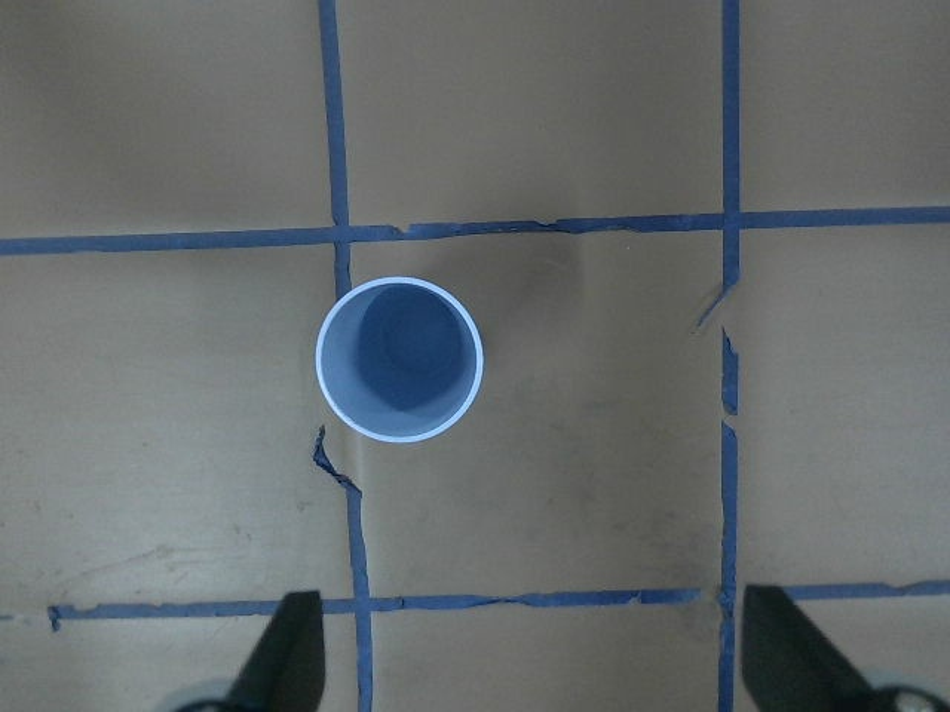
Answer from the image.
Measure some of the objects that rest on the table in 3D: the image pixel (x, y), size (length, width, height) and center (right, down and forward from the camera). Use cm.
blue plastic cup: [398, 359], [7.9, 7.2, 9.4], [-3.6, -0.1, 37.6] cm

